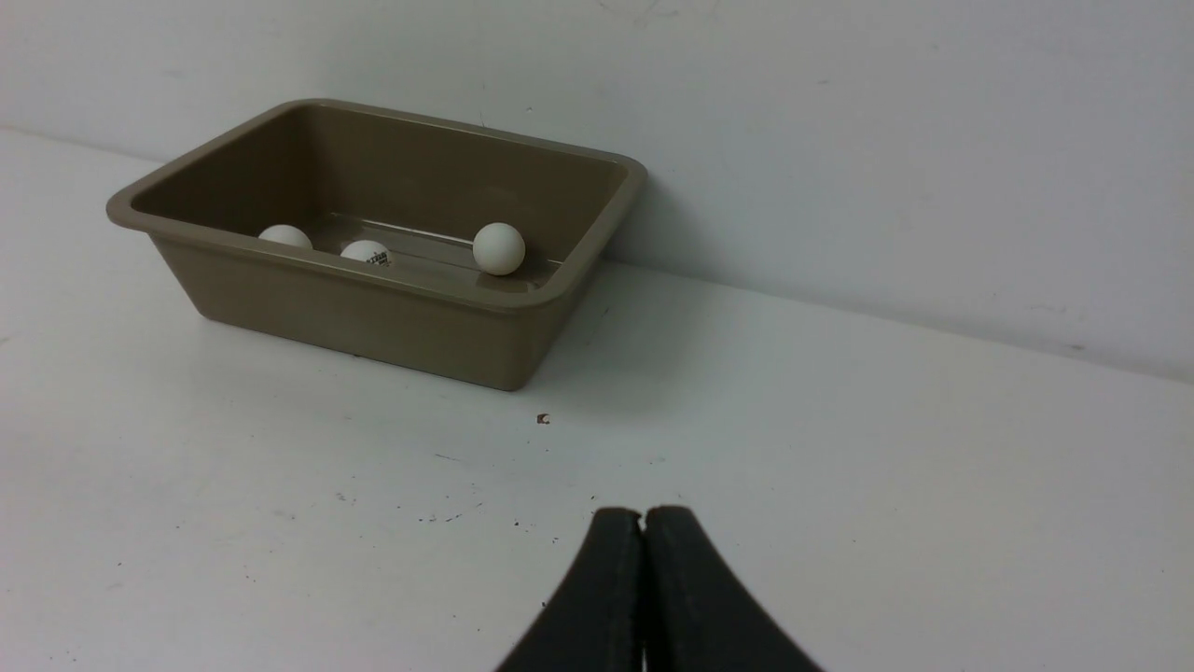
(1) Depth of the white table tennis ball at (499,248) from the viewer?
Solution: 64 cm
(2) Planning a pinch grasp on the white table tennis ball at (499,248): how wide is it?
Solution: 4 cm
